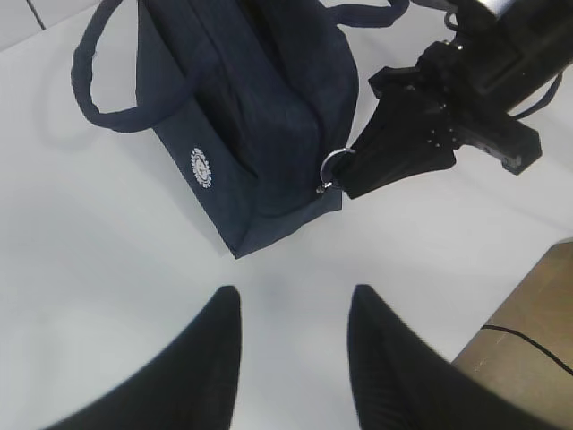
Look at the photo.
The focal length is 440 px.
The camera sees the spot at column 193, row 410 at a depth of 6.8 cm.
The camera sees the spot at column 12, row 262 at a depth of 40.2 cm.
The camera sees the spot at column 345, row 362 at a depth of 38.0 cm.
The camera sees the spot at column 90, row 247 at a depth of 41.2 cm.
The camera sees the spot at column 237, row 236 at a depth of 37.3 cm.
The camera sees the spot at column 68, row 399 at a depth of 35.6 cm.
